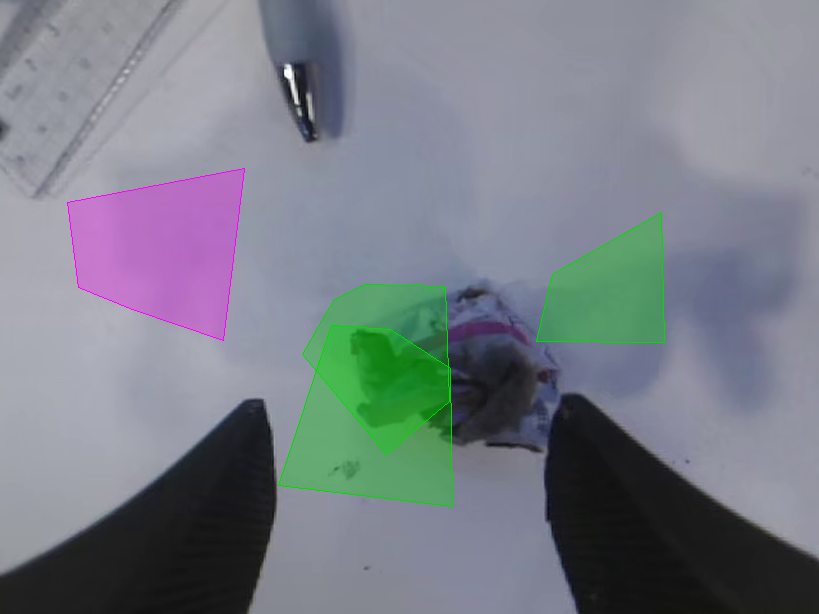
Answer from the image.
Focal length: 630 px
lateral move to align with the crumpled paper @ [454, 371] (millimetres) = right by 10
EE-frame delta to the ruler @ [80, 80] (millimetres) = left by 73, up by 56, forward by 53
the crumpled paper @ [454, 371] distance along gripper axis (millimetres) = 8
